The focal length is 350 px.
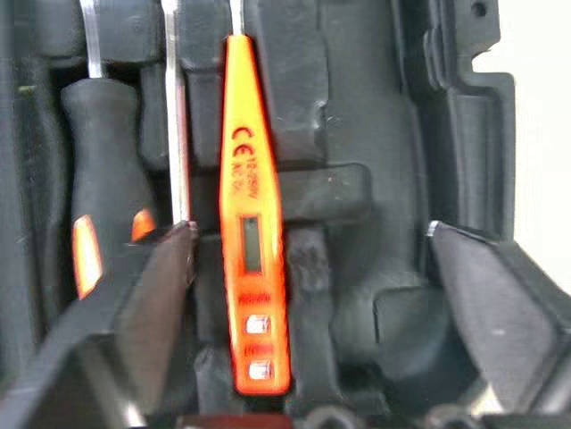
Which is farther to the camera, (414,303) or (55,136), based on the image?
(414,303)

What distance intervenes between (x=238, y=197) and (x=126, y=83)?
48mm

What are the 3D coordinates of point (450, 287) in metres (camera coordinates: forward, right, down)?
(0.097, 0.045, 0.020)

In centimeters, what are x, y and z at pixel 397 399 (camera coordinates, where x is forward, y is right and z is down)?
(10.7, 3.4, 5.7)

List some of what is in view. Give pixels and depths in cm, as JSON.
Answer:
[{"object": "black-and-orange-handled screwdriver", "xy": [103, 210], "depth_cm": 9.5}]

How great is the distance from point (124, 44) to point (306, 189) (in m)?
0.067

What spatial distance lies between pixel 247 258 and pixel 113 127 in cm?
5.2

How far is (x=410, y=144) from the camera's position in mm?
118

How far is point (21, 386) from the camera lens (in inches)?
1.97

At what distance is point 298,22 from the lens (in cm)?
9.9

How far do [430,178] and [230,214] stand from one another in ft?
0.217

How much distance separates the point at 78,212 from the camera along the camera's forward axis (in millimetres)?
95

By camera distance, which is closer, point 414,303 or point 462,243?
point 462,243

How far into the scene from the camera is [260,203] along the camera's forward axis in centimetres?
9.9

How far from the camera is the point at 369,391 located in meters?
0.104

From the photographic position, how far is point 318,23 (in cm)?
9.9

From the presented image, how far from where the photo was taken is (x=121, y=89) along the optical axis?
3.91 inches
